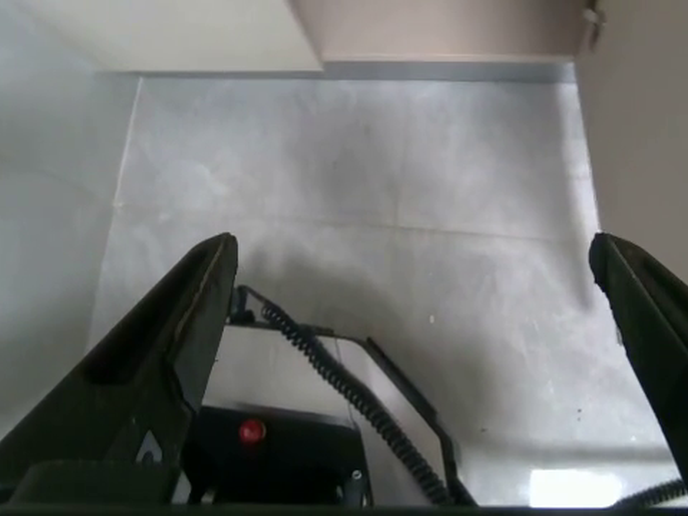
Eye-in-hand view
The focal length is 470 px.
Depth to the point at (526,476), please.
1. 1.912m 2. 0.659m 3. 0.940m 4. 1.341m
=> 2
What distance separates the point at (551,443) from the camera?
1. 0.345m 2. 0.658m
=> 2
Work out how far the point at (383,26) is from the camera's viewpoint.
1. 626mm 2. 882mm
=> 1
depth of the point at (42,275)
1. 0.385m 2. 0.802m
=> 2
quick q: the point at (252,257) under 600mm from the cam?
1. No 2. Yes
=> 1
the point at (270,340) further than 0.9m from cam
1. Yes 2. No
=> 2
